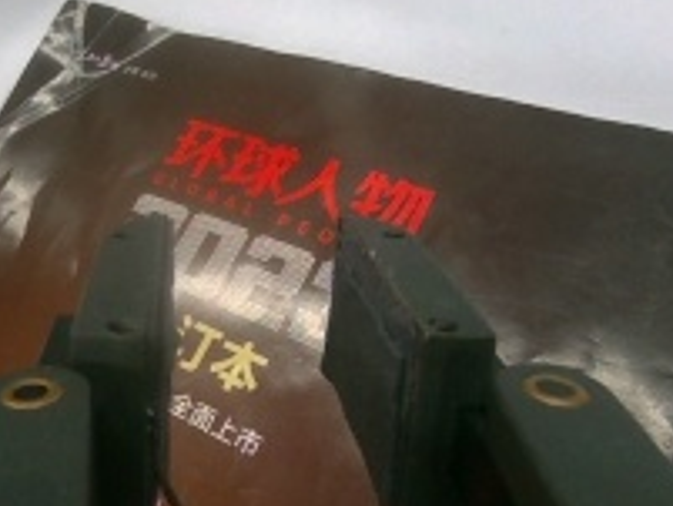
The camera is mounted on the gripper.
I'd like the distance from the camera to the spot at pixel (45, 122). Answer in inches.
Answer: 8.9 in
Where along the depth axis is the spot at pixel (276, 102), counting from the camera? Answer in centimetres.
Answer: 21.3 cm
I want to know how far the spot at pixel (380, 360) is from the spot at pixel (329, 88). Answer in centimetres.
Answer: 13.7 cm
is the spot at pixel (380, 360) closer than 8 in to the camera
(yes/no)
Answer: yes
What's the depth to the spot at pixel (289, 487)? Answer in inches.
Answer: 6.5 in
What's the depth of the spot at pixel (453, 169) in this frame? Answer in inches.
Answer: 7.6 in
